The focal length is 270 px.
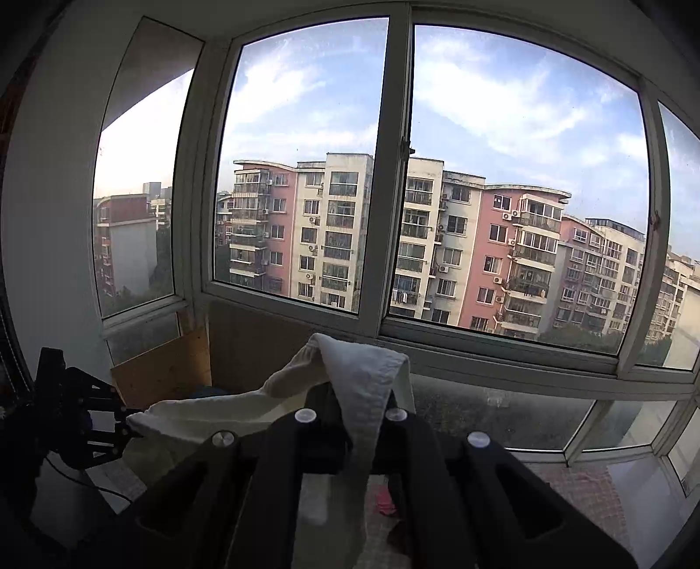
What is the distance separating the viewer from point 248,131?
740mm

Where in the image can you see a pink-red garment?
(387, 500)

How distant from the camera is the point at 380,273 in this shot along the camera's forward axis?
0.683 metres

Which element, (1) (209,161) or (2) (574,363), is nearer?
(2) (574,363)

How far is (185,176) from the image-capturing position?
772mm

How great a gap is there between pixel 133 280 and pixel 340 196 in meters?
0.764

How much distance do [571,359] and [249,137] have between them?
1240 mm

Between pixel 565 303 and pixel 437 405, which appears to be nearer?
pixel 565 303

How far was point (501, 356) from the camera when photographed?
657 millimetres

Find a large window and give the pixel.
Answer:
(393, 174)

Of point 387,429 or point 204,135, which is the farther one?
point 204,135

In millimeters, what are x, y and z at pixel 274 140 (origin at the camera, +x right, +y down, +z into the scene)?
(-239, -474, 723)

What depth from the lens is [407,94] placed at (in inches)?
22.47

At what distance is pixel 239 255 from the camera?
0.859 meters

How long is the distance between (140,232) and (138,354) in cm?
42.7

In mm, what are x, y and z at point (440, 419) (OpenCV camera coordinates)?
(302, 431, 798)

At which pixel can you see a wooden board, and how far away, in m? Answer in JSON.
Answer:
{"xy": [166, 367], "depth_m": 0.778}

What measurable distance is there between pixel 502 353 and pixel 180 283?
1130mm

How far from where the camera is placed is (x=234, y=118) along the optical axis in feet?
2.439

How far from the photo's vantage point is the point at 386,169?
2.032 ft
